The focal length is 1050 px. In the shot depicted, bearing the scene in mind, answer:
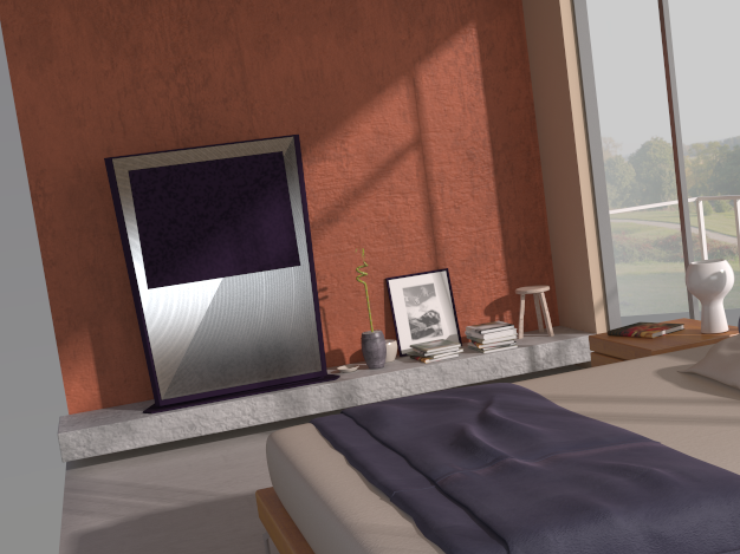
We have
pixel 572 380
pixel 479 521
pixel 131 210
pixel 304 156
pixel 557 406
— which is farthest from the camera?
pixel 304 156

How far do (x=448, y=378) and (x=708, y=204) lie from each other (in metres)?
17.6

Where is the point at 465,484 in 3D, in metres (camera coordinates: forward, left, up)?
(2.99, -0.27, -0.60)

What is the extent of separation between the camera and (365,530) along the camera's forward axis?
9.26 ft

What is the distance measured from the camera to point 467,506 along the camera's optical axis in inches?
111

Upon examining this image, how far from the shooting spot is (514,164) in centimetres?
749

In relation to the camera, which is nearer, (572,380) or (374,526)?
(374,526)

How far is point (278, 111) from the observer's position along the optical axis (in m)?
7.03

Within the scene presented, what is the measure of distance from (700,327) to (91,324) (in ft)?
12.5

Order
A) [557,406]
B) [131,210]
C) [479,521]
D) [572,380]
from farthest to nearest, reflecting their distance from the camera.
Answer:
[131,210]
[572,380]
[557,406]
[479,521]

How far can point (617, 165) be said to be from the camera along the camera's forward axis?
23600mm

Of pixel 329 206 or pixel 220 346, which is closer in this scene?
pixel 220 346

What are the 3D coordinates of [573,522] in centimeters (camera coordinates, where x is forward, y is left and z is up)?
(259, -51, -61)

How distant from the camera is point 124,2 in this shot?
6741mm

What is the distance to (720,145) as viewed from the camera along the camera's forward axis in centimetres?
2264

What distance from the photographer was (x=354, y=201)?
7.20m

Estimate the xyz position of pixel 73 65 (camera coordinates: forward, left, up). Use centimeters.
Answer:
(668, 187, 134)

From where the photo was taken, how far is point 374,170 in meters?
7.23

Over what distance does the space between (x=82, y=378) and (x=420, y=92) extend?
2.98m

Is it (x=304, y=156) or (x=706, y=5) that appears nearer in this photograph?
(x=304, y=156)

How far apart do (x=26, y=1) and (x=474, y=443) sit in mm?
4681

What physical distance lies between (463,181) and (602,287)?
3.99ft

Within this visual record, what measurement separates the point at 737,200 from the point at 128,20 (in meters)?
4.09
